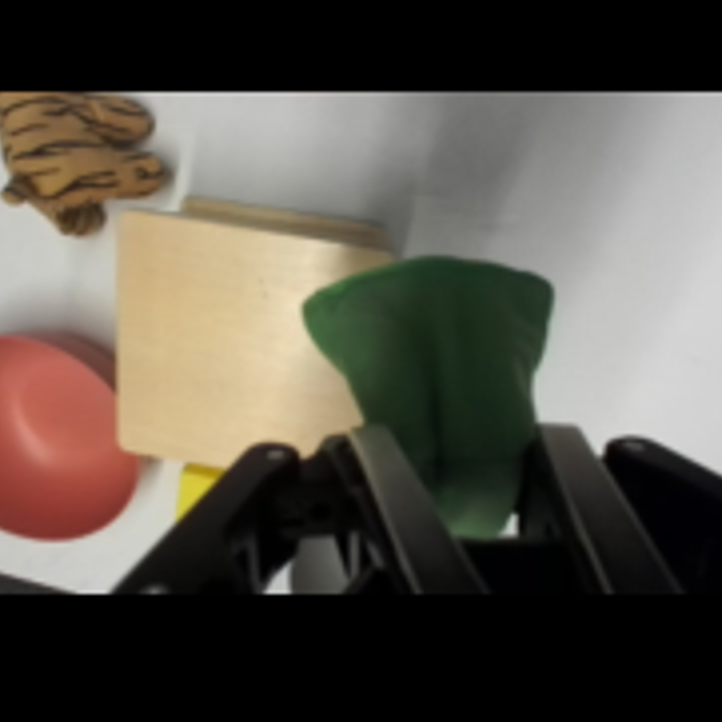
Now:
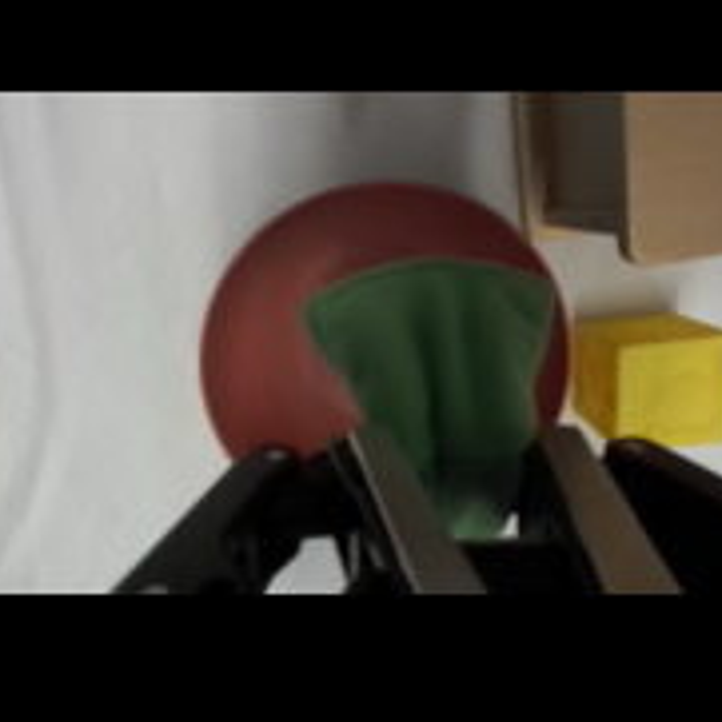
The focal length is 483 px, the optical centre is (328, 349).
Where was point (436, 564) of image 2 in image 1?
on the gripper
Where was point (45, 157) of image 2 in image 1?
out of view
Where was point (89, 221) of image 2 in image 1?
out of view
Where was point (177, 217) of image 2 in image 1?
out of view
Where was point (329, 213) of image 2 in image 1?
[19, 340]
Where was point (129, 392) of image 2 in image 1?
out of view
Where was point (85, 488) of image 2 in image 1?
out of view
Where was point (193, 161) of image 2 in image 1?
out of view
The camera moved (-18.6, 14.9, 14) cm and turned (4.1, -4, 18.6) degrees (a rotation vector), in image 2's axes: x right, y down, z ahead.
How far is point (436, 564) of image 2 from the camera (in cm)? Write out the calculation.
Same point in image 1: it moves with the camera, so can't triangulate
Depth by eye ~ 7.4 cm
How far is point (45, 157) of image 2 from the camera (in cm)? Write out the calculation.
Same point in image 1: out of view, so can't triangulate
Depth by eye ~ 26.3 cm
